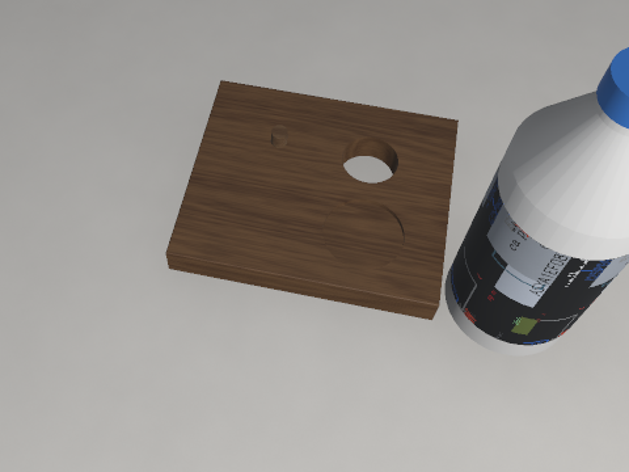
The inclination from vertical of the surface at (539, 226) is 0 degrees.
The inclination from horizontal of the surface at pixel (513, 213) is 90 degrees.
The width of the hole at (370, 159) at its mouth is 3.3 cm.
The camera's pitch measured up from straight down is 31 degrees.
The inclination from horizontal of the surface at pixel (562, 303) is 90 degrees.
